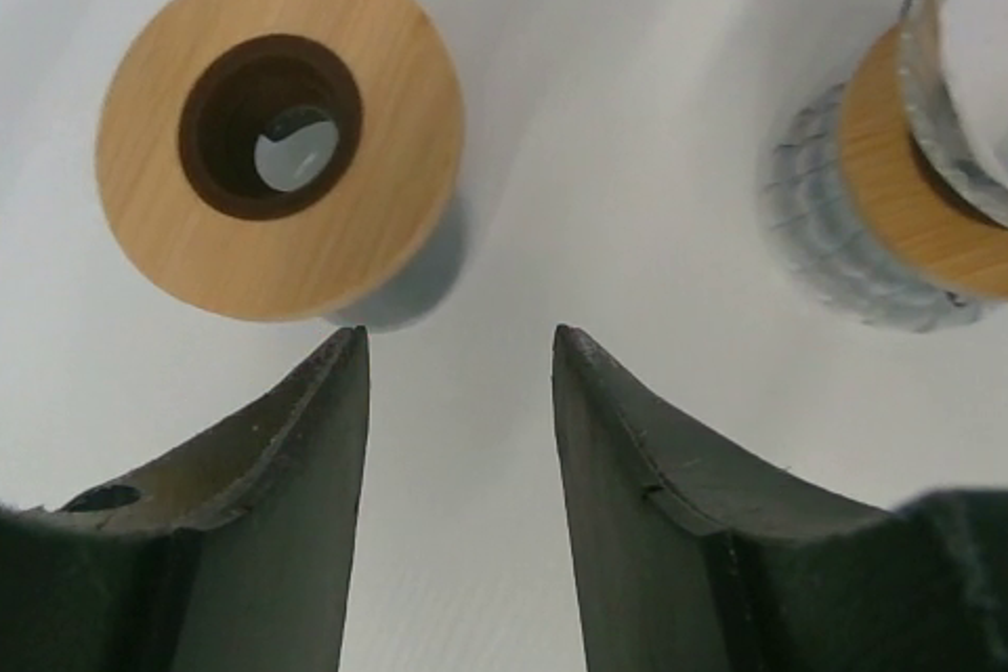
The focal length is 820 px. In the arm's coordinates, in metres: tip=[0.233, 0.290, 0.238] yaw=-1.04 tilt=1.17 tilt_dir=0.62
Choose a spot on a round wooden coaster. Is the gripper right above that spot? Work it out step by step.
Round wooden coaster: pixel (276, 38)
Where the gripper would land: (568, 426)
Error right in the image ≈ -0.074 m
Error up in the image ≈ 0.112 m
Image right, in the arm's axes = (cos(yaw), sin(yaw)) = (cos(-1.04), sin(-1.04)) = (0.506, -0.862)
Image up, in the arm's axes = (-sin(yaw), cos(yaw)) = (0.862, 0.506)
Move = error right × image right + error up × image up = -0.074 × (0.506, -0.862) + 0.112 × (0.862, 0.506) = (0.059, 0.120) m
Goal = tip + move = (0.233, 0.290) + (0.059, 0.120) = (0.292, 0.410) m
Distance to move = √(0.059² + 0.120²) = 0.134 m
Lined up (within 0.02 m)? 0.134 ≥ 0.02, so no
